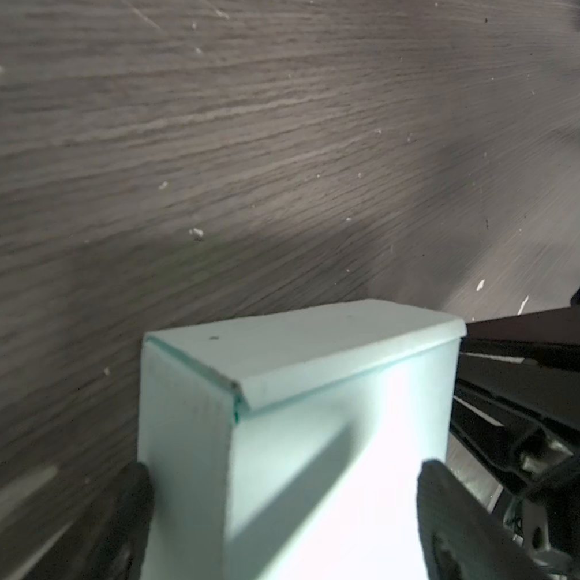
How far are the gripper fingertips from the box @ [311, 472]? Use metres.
0.014m
